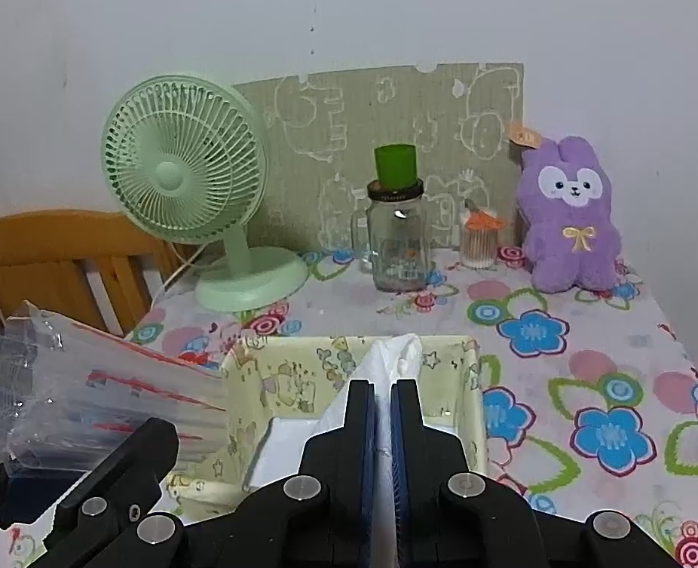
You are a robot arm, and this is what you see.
Operator: What is the depth value of the spot at (x=175, y=22)? (Unit: cm) No need to be exact. Digits only.
Robot: 61
Operator: What depth would a depth sensor at the camera report for the spot at (x=384, y=7)? (Unit: cm) No need to be exact. Digits only.
Robot: 56
Operator: distance the spot at (x=481, y=91) and the spot at (x=175, y=22)
(Unit: cm) No need to be exact. Digits only.
Robot: 48
Operator: Work out how far the spot at (x=481, y=91) is from the camera's viewpoint. (Unit: cm) No need to be exact. Digits only.
Robot: 60
Operator: How far back from the lens is the spot at (x=322, y=259)? (Unit: cm) No need to be exact. Digits only.
Robot: 73
Operator: Can you tell how far the spot at (x=335, y=268) is from the camera? (Unit: cm) No need to be exact. Digits only.
Robot: 70
Operator: What's the camera's distance to the spot at (x=190, y=348)? (Unit: cm) No need to be exact. Digits only.
Robot: 55
